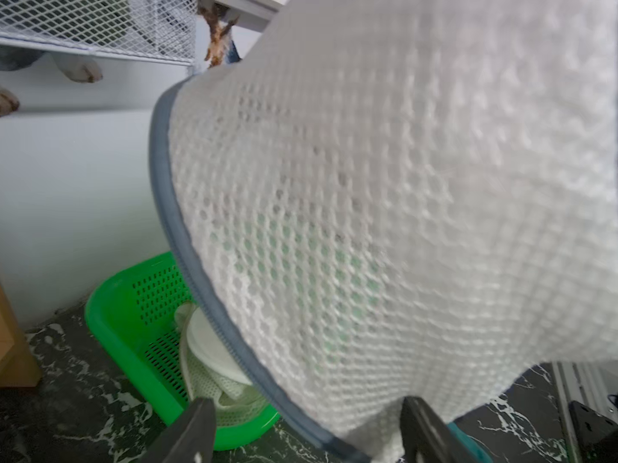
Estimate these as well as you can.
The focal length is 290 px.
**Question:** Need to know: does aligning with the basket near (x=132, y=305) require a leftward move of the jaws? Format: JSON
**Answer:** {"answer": true}

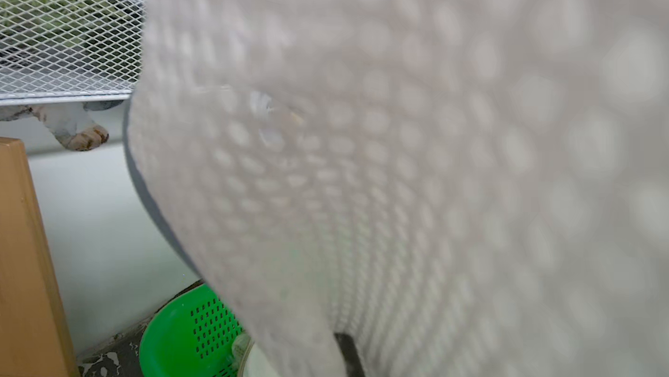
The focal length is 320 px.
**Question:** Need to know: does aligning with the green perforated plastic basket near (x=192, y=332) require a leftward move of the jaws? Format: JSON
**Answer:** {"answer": true}

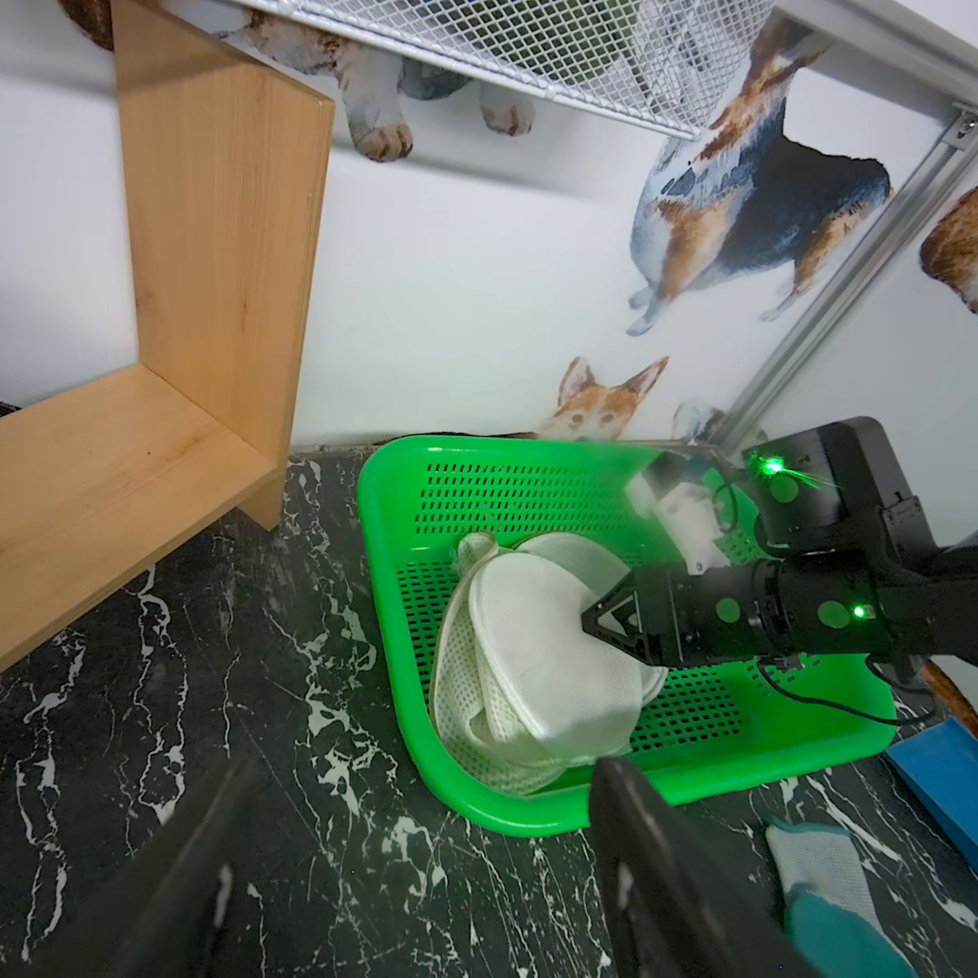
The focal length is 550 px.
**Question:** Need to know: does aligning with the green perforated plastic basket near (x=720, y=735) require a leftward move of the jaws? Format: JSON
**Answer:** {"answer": false}

